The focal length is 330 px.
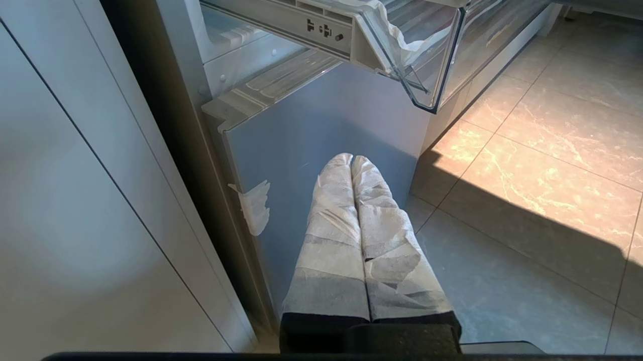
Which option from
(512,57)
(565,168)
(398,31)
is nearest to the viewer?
(398,31)

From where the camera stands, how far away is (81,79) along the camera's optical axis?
274mm

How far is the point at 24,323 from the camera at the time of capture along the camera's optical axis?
33.7cm

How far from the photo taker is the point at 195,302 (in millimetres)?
567

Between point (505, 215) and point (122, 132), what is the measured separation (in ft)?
4.20

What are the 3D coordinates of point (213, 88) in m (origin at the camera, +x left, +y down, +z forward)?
(0.118, -0.106, 0.364)

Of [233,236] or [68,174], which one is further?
[233,236]

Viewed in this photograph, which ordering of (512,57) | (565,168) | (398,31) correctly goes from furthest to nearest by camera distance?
(512,57)
(565,168)
(398,31)

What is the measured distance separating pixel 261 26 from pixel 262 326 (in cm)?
80.1

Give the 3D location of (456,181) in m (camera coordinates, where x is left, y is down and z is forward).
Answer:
(-0.559, -0.011, 1.348)

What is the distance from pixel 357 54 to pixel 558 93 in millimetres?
2015

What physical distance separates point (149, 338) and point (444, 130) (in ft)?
4.75

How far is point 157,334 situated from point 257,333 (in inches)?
17.83

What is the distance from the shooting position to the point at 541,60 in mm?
2005

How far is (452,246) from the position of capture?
1.14m

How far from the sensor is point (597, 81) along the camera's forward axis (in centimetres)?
184.4

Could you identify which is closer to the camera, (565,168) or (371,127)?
(371,127)

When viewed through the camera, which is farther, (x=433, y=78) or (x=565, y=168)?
(x=565, y=168)

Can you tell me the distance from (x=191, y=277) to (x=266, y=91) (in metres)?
0.33

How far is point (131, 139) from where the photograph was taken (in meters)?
0.33

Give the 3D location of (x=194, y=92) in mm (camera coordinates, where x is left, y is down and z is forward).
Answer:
(132, -97, 345)

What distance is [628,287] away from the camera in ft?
3.41

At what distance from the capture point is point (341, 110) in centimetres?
49.0
